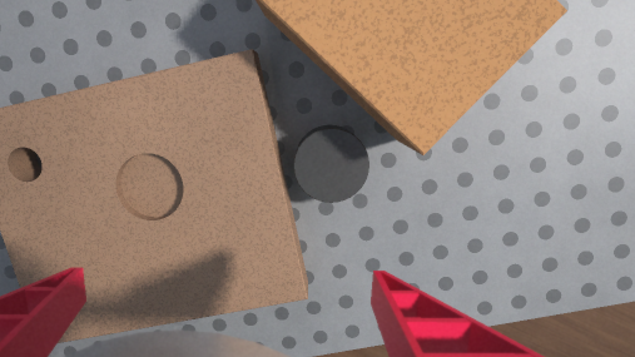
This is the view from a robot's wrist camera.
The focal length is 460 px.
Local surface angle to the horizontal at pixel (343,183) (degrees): 0
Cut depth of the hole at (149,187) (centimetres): 0.6
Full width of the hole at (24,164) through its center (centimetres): 1.6
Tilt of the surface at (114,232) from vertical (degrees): 90
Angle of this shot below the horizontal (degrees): 79
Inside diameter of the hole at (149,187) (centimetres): 3.1
